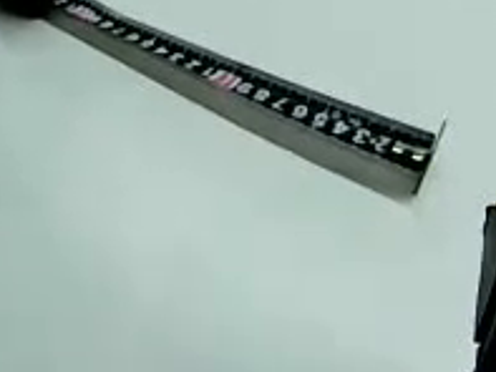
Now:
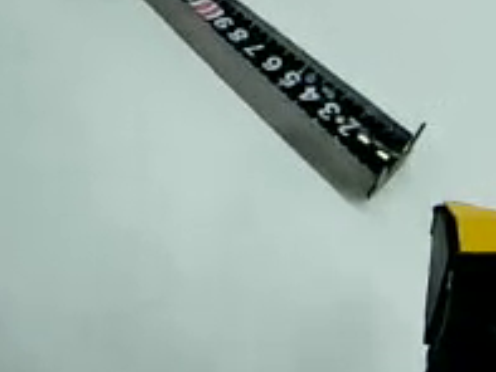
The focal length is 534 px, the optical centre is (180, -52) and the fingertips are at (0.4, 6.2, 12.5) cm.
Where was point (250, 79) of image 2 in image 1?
[285, 129]
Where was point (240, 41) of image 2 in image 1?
[265, 100]
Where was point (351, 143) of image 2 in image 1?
[389, 156]
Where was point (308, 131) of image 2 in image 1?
[349, 157]
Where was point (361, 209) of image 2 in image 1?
[407, 206]
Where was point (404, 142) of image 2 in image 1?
[430, 142]
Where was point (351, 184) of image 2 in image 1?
[396, 188]
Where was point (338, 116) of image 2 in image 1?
[371, 138]
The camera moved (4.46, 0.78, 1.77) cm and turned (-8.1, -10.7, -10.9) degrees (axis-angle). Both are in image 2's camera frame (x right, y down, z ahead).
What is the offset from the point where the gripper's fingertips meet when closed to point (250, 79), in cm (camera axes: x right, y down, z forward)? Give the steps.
Same point in image 1: (285, 129)
Lens distortion: noticeable, but triangulation still works here
With the camera's turn undone = (285, 129) rotated by (8.1, 10.7, 10.9) degrees = (356, 81)
Disparity in x = 356 - 250 = 106 px
Pixels from centre = 356 - 180 = 176 px
Depth = (focal length · move right - pixels from centre · move ahead) / disparity = (534 · 4.46 - 176 · 1.77) / 106 = (2381.64 - 311.52) / 106 = 2070.12 / 106 = 19.5 cm
Right of the camera = (x - centre x) · depth / focal length = (250 - 180) · 19.5 / 534 = 2.6 cm
Down from the camera = (y - centre y) · depth / focal length = (79 - (-52)) · 19.5 / 534 = 4.8 cm
Offset = (right, down, depth) - fingertips = (2.6, 4.8, 19.5) - (0.4, 6.2, 12.5) = (2.2, -1.4, 7.0) cm
Would closing now pinch that exact spot? no
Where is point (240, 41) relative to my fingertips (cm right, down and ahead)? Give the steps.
Same point in image 1: (265, 100)
Lens distortion: small
With the camera's turn undone = (265, 100) rotated by (8.1, 10.7, 10.9) degrees = (342, 49)
Disparity in x = 342 - 240 = 102 px
Pixels from centre = 342 - 180 = 162 px
Depth = (focal length · move right - pixels from centre · move ahead) / disparity = (534 · 4.46 - 162 · 1.77) / 102 = (2381.64 - 286.74) / 102 = 2094.9 / 102 = 20.5 cm
Right of the camera = (x - centre x) · depth / focal length = (240 - 180) · 20.5 / 534 = 2.3 cm
Down from the camera = (y - centre y) · depth / focal length = (41 - (-52)) · 20.5 / 534 = 3.6 cm
Offset = (right, down, depth) - fingertips = (2.3, 3.6, 20.5) - (0.4, 6.2, 12.5) = (1.9, -2.6, 8.0) cm
Would closing now pinch that exact spot? no
